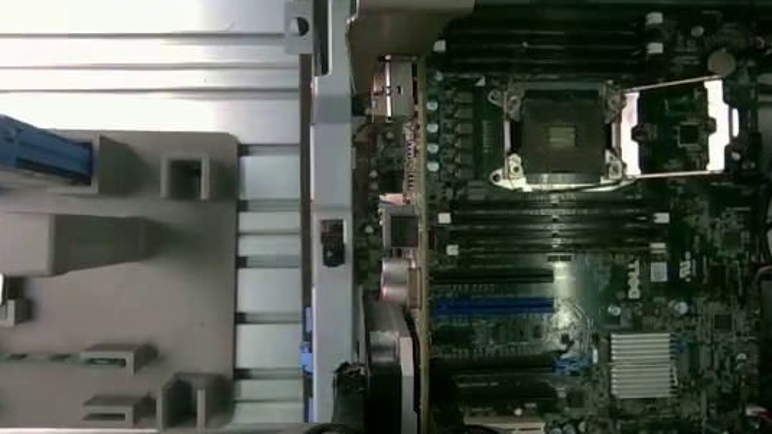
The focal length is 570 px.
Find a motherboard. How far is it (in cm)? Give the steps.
Pixel: (562, 196)
Endpoints: (364, 230), (753, 230)
Size in the image = 753 − 364 = 389 px
Real size ≈ 27.6 cm
Depth = focal length × real size ÷ size in the image = 570 × 27.6 ÷ 389 = 40.4 cm
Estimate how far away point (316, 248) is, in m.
0.24
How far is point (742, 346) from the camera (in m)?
0.40
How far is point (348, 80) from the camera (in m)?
0.25
